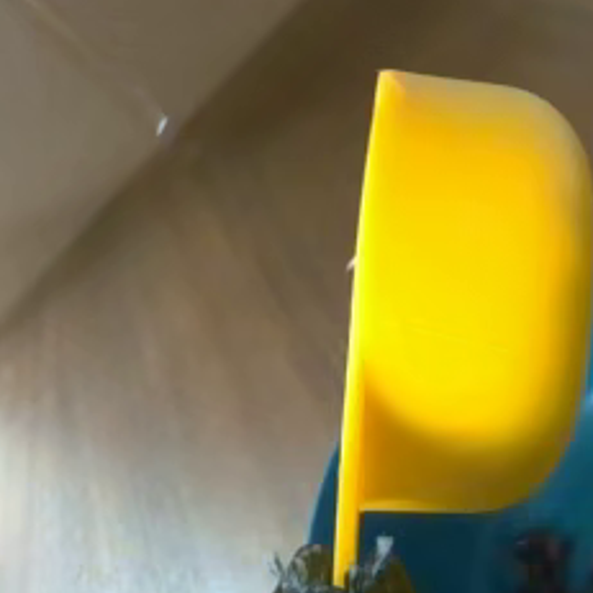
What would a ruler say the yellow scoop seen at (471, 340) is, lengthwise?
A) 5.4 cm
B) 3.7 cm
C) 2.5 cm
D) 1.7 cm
A
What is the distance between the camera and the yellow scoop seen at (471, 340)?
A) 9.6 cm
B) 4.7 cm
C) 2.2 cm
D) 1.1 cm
A
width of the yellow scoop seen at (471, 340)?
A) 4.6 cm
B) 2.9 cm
B
